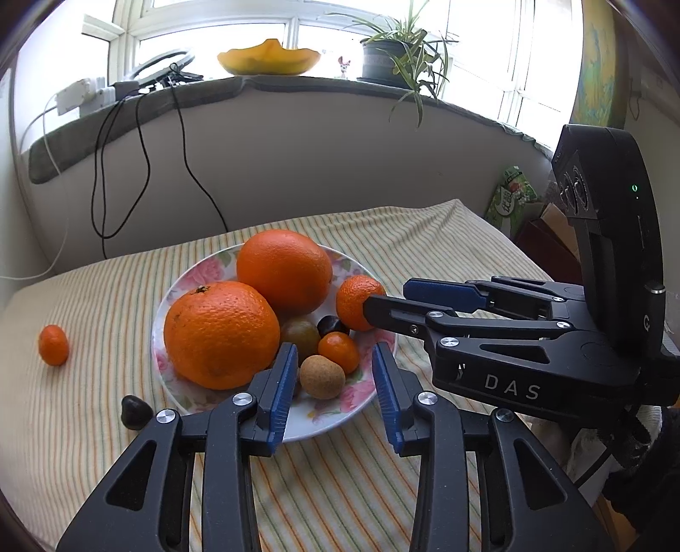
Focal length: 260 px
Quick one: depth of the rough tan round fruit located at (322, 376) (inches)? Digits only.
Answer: 5.4
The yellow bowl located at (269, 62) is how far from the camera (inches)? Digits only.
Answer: 11.1
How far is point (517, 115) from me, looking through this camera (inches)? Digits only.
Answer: 49.9
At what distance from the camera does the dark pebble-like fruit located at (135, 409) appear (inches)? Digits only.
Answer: 4.7
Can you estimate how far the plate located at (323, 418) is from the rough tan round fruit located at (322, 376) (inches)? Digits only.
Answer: 1.0
